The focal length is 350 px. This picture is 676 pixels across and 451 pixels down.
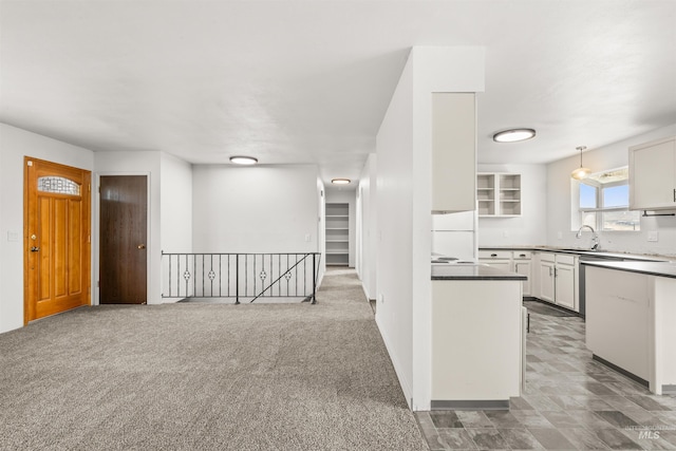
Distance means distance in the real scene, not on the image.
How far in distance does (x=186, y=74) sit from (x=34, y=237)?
3578 mm

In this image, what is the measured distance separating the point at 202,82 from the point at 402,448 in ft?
10.4

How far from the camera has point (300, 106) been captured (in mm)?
3646

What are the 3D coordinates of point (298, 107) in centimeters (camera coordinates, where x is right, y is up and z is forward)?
(-42, 126, 368)

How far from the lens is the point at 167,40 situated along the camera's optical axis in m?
2.35

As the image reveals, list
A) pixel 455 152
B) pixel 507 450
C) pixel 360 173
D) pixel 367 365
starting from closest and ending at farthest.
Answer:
pixel 507 450
pixel 455 152
pixel 367 365
pixel 360 173

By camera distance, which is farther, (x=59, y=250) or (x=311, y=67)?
(x=59, y=250)

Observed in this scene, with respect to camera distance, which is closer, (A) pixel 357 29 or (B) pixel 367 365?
(A) pixel 357 29

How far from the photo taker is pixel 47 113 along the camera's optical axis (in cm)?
382

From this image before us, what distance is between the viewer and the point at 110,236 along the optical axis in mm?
5719

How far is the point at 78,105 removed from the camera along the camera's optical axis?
3.57 meters

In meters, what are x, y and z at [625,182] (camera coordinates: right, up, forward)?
(4.26, 0.64, 5.11)

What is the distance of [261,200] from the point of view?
7.04m

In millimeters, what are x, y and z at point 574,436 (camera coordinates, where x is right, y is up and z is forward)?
(1419, -1270, 2078)

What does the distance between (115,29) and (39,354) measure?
3.21m

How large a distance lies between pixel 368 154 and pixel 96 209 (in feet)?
15.2

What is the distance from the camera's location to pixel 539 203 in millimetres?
6715

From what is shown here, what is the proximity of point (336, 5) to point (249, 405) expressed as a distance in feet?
8.67

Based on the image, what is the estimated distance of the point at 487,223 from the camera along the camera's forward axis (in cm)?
680

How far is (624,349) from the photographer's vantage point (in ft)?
9.50

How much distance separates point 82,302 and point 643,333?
709 centimetres

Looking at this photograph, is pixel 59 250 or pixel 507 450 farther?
pixel 59 250

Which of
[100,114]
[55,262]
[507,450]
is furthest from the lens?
[55,262]
